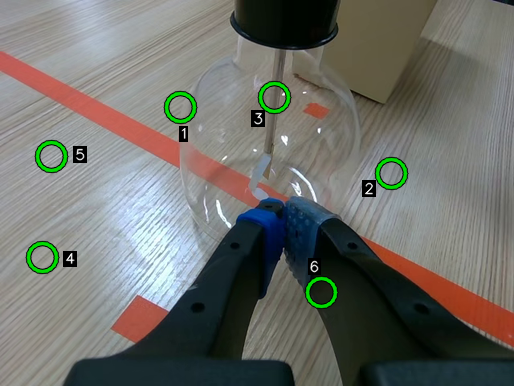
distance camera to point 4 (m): 0.172
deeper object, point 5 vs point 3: point 5
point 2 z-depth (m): 0.236
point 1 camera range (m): 0.260
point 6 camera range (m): 0.105
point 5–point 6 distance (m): 0.207
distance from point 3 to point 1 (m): 0.161
